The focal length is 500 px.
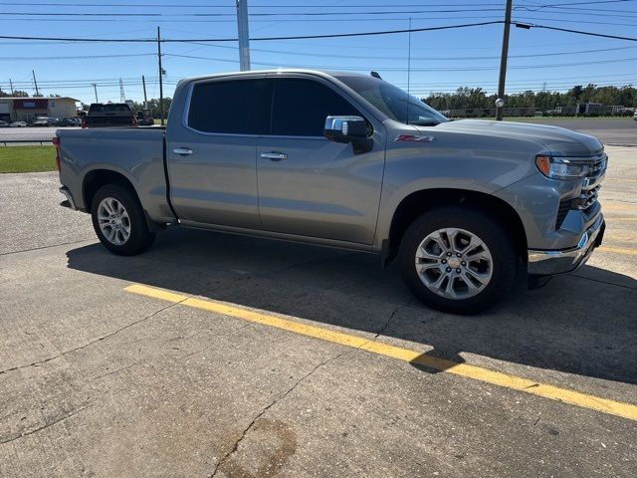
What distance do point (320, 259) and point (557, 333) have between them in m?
2.65

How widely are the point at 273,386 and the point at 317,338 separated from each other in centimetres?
71

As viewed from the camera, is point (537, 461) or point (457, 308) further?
point (457, 308)

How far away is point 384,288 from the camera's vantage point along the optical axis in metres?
4.67

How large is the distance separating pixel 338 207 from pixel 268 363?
5.11 ft

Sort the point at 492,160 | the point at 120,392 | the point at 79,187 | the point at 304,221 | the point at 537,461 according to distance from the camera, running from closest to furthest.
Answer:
the point at 537,461, the point at 120,392, the point at 492,160, the point at 304,221, the point at 79,187

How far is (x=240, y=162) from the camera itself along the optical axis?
4723mm

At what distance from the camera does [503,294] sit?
383 centimetres

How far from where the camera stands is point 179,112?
5191 mm

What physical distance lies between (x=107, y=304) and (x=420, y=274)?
2.68m

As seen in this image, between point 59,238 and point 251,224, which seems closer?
point 251,224

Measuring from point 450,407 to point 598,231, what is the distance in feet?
7.41

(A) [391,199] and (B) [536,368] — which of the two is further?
(A) [391,199]

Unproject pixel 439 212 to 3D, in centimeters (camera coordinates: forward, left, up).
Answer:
(392, -94, 21)

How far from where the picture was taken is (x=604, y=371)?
3.14 m

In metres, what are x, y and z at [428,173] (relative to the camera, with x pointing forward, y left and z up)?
(3.84, -0.84, 0.50)

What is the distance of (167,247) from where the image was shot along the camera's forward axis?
6242 mm

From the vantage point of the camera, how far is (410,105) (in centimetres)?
475

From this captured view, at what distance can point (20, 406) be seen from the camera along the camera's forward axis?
2854mm

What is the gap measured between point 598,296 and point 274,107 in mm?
3330

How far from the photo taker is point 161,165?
523cm

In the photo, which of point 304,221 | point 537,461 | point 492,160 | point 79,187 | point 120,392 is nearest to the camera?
point 537,461

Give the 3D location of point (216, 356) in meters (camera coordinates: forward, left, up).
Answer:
(3.40, 0.69, -0.79)
